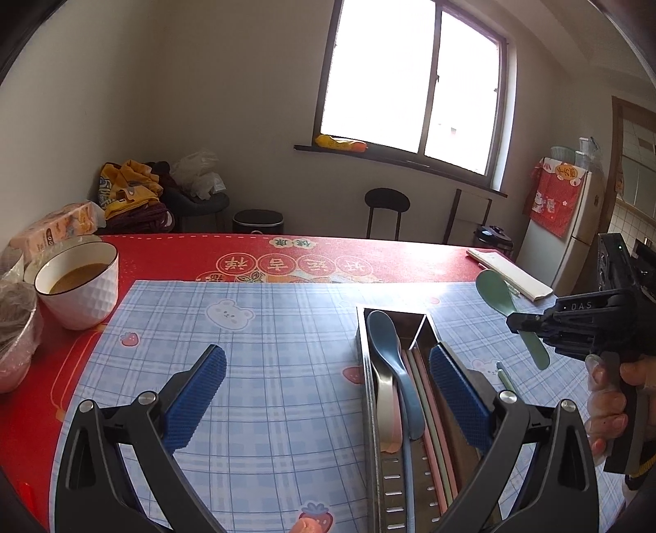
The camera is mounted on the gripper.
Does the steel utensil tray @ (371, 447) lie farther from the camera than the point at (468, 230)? no
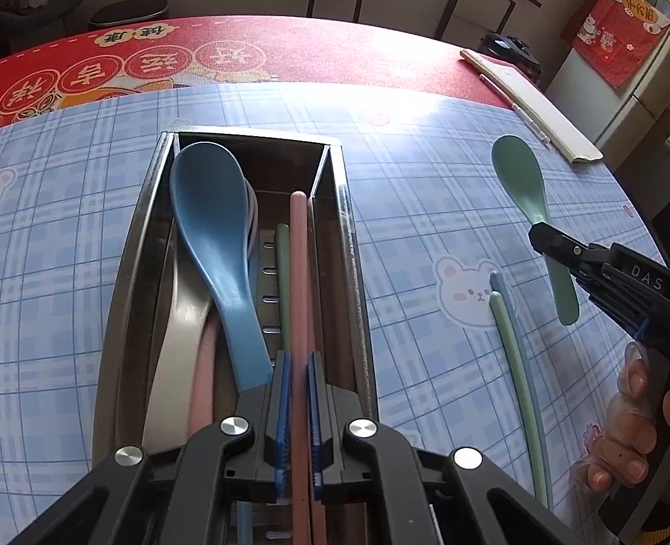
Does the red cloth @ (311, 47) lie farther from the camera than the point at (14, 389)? yes
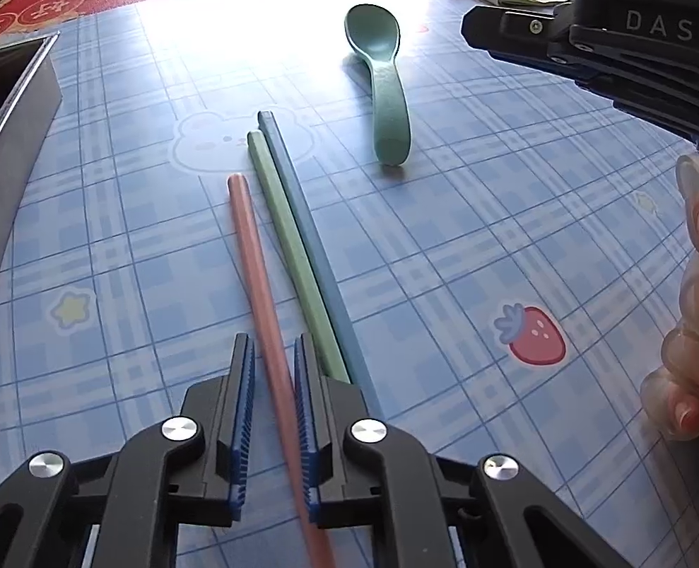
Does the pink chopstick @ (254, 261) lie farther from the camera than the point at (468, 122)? no
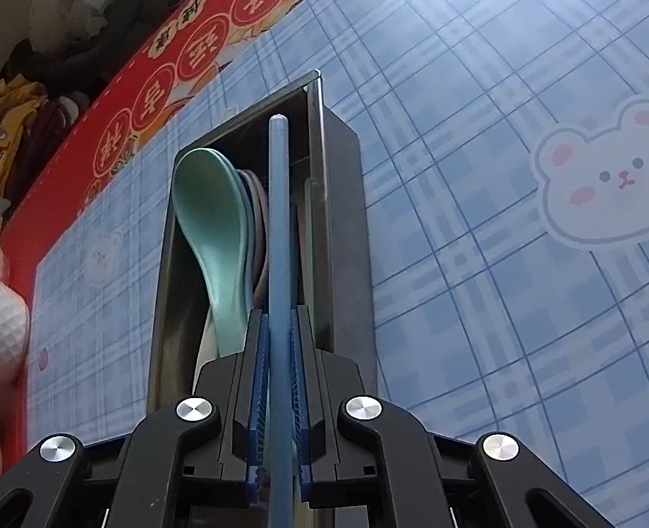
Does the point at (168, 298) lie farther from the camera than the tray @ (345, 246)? yes
